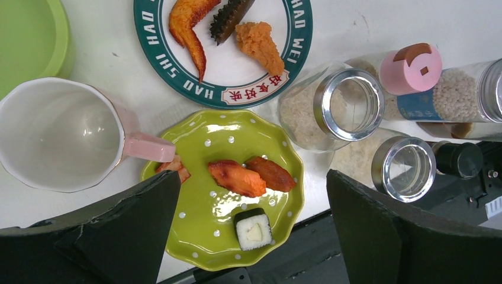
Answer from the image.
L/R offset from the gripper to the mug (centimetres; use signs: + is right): -19
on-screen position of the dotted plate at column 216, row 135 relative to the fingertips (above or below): above
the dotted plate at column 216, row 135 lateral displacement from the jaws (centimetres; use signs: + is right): -4
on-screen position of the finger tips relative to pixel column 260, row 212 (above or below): above
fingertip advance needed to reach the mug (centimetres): 9
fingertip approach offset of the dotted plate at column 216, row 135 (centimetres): 12
